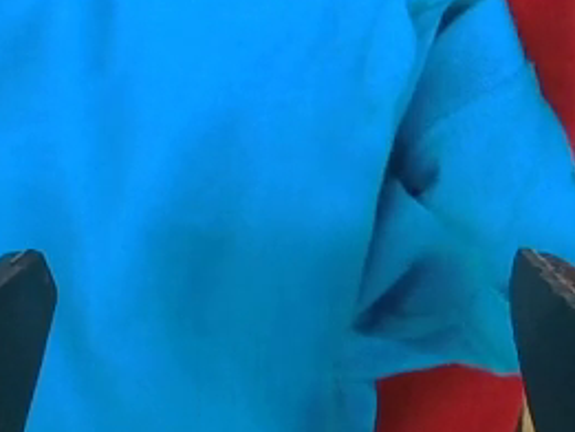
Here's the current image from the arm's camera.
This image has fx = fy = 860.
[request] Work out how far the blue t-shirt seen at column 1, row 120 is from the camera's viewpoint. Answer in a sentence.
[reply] Measured from the camera, the blue t-shirt seen at column 1, row 120 is 8.3 inches away.
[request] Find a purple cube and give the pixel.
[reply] No purple cube in view, so I can't say.
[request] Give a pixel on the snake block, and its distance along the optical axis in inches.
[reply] I don't see the snake block anywhere in the frame.
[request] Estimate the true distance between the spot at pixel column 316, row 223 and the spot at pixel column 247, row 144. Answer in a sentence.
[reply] Measured point to point, the spot at pixel column 316, row 223 and the spot at pixel column 247, row 144 are 1.0 inches apart.
